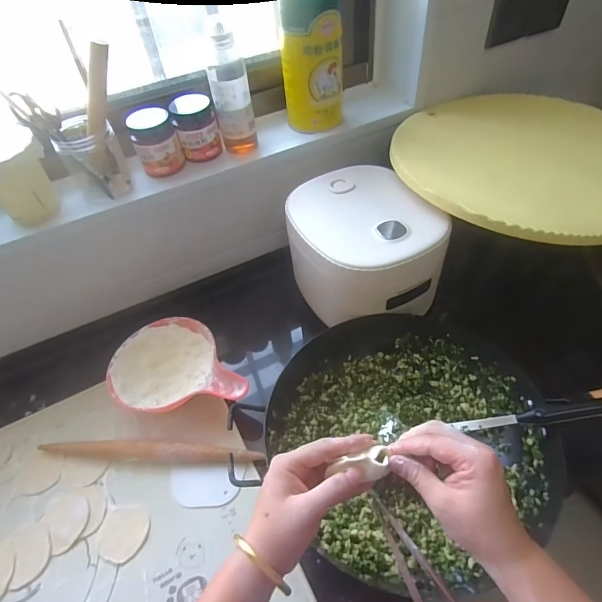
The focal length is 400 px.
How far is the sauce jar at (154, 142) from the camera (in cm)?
65.9
